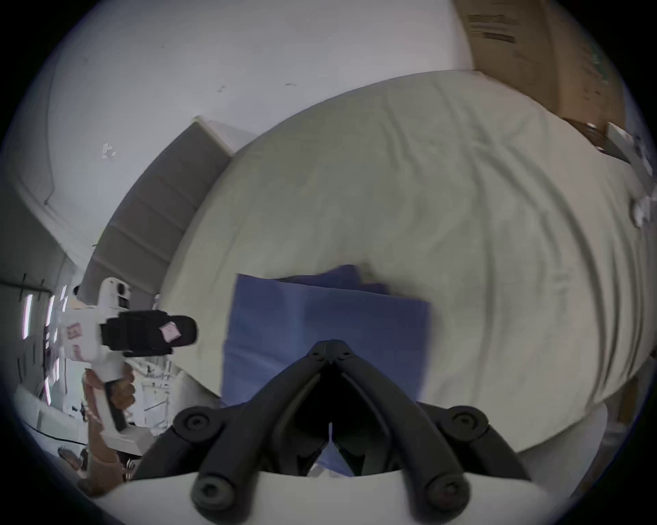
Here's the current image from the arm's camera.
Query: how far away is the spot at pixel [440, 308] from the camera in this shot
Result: approximately 17.0 centimetres
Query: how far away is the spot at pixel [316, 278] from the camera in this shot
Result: approximately 25.4 centimetres
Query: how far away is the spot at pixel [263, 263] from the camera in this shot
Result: approximately 32.8 centimetres
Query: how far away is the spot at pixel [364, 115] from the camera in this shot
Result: approximately 45.3 centimetres
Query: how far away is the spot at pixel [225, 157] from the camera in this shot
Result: approximately 98.5 centimetres
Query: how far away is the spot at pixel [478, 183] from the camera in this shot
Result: approximately 20.3 centimetres
